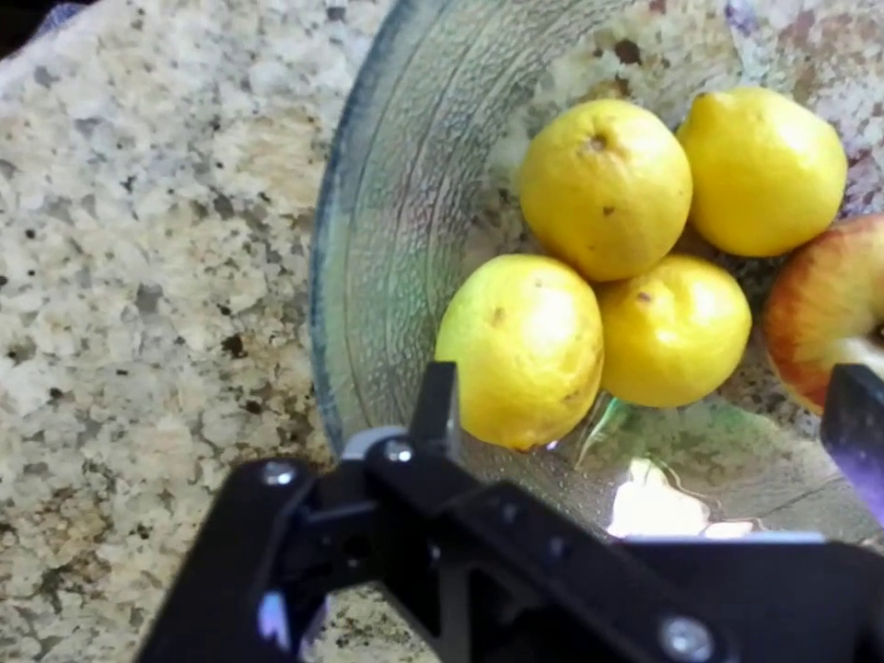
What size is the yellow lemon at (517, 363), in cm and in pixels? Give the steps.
Actual size ~ 6.2 cm
Edge pixels: (505, 447), (533, 255)
Size in pixels = sqrt((533 - 505)**2 + (447 - 255)**2) = 194 px
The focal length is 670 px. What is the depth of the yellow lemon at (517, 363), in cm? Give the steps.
Distance = focal length * actual size / size in pixels = 670 * 6.2 / 194 = 21.4 cm
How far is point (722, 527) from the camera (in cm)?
33.8
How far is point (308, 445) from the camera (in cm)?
30.0
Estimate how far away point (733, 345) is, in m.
0.241
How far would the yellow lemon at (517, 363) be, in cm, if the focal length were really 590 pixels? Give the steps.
Distance = focal length * actual size / size in pixels = 590 * 6.2 / 194 = 18.9 cm
